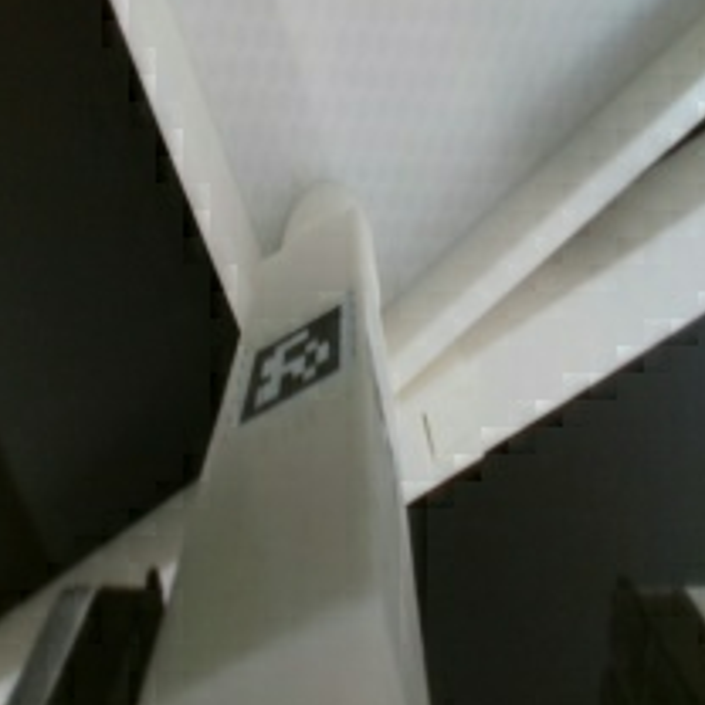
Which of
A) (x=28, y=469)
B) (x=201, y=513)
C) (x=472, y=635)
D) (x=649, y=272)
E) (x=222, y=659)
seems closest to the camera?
(x=222, y=659)

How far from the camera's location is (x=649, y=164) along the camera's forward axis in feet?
0.550

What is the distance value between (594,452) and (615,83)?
0.080 meters

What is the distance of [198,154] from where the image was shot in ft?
0.505

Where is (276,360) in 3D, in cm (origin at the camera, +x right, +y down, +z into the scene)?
(-1.7, 0.1, 12.0)

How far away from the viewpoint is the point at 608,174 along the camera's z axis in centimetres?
16.5

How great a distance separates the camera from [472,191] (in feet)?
0.600

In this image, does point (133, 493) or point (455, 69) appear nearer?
point (455, 69)

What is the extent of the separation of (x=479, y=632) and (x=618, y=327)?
9.8 cm

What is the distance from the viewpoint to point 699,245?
0.164 metres

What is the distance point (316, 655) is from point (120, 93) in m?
0.146

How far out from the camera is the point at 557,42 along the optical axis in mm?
173

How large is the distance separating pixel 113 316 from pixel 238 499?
0.401ft

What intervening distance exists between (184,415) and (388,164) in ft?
0.306

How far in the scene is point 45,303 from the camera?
192 mm

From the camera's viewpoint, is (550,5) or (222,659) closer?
(222,659)

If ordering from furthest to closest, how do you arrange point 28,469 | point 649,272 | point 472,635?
point 472,635 → point 28,469 → point 649,272

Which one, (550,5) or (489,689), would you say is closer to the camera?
(550,5)

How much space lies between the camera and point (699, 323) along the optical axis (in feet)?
0.655

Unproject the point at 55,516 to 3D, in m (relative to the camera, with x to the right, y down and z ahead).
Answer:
(-0.117, 0.036, 0.212)

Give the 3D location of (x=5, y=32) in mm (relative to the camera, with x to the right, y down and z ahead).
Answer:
(-111, -58, 171)

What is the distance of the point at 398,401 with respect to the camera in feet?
0.565

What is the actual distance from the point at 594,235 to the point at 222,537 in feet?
0.444
